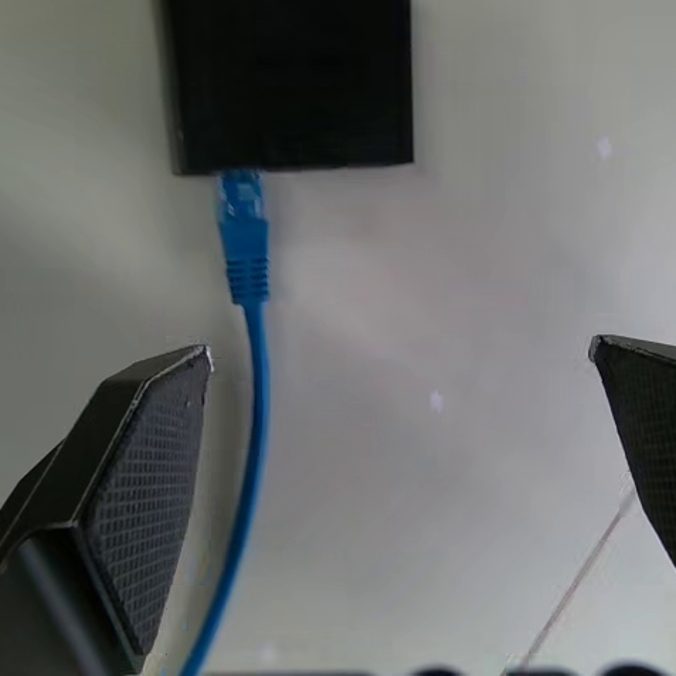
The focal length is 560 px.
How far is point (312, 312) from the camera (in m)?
0.14
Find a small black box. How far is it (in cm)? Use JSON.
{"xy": [288, 81], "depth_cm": 11.5}
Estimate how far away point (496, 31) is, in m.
0.14
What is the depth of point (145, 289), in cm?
12.1
